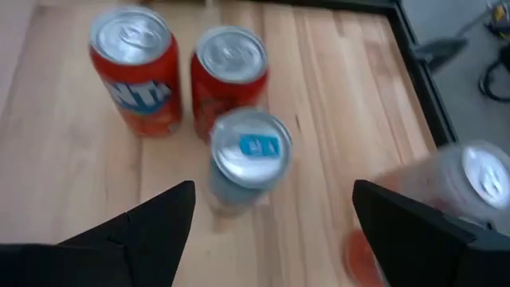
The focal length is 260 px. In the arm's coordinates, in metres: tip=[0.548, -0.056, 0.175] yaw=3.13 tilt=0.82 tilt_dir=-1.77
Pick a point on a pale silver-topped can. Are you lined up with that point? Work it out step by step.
Pale silver-topped can: at (250, 135)
Where the gripper would land if it went straight down: (231, 235)
Offset right in the image ≈ -0.005 m (measured in the arm's xy plane; from this camera angle, the point appears right of the landing spot)
Offset up in the image ≈ 0.045 m
Image right, in the arm's axes = (cos(yaw), sin(yaw)) = (cos(3.13), sin(3.13)) = (-1.000, 0.012)
Image up, in the arm's axes = (-sin(yaw), cos(yaw)) = (-0.012, -1.000)
Move = offset right × image right + offset up × image up = -0.005 × (-1.000, 0.012) + 0.045 × (-0.012, -1.000) = (0.004, -0.045) m
Goal = tip + move = (0.548, -0.056) + (0.004, -0.045) = (0.552, -0.101) m
Length of the move = √(0.004² + (-0.045)²) = 0.045 m
Lined up (within 0.02 m)? 0.045 ≥ 0.02, so no
